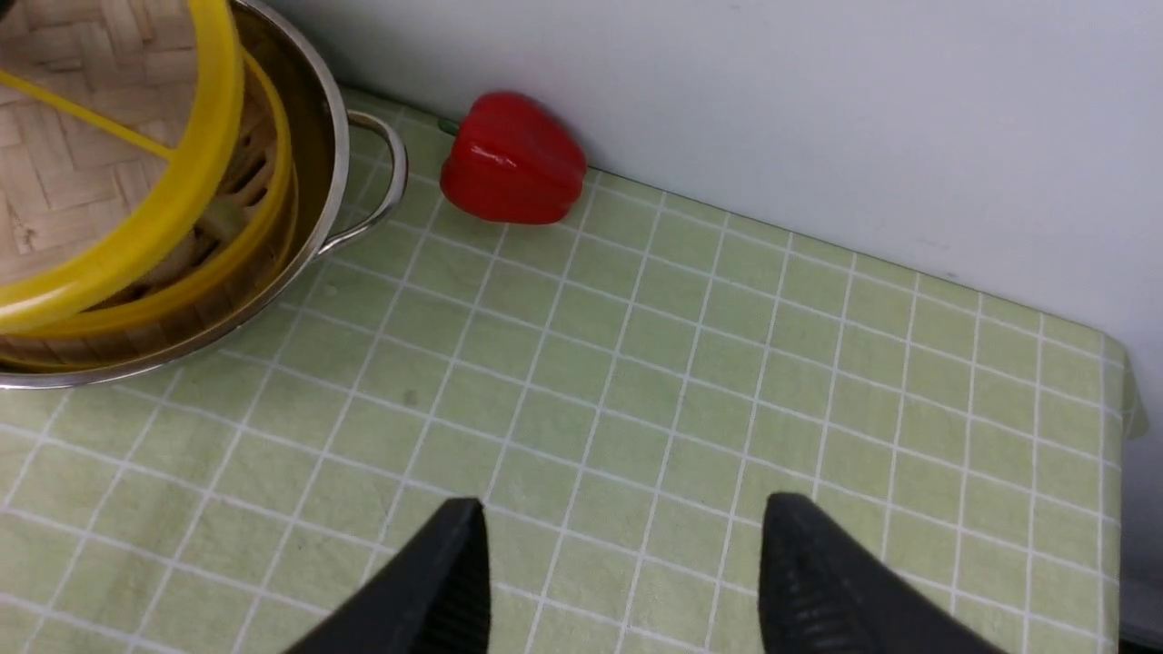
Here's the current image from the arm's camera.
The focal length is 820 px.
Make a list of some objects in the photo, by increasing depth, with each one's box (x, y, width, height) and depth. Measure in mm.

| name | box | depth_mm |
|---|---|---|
| yellow woven basket | [0, 0, 244, 333] | 369 |
| yellow woven basket | [0, 55, 297, 315] | 456 |
| metal bowl | [0, 0, 407, 389] | 498 |
| red bell pepper | [440, 92, 147, 132] | 503 |

